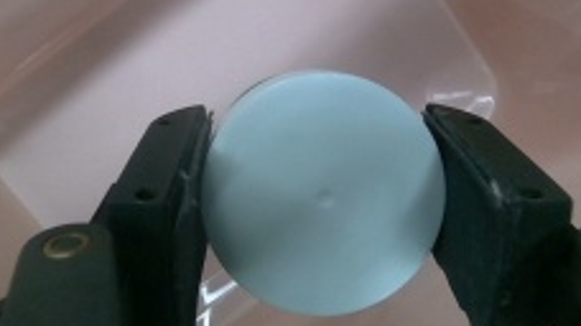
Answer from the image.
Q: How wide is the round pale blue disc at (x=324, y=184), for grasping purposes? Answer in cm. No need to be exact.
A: 4 centimetres
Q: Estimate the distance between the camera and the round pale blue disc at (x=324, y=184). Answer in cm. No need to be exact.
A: 8 centimetres
